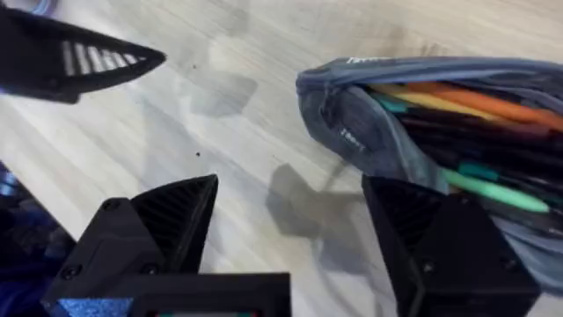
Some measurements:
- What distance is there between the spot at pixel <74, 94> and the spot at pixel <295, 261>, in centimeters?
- 22.7 centimeters
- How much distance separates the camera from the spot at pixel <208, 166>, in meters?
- 0.348 meters
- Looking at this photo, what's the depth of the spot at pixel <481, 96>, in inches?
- 8.4 inches
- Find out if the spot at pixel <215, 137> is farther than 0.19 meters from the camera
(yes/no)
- Yes
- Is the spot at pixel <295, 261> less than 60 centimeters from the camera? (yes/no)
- Yes
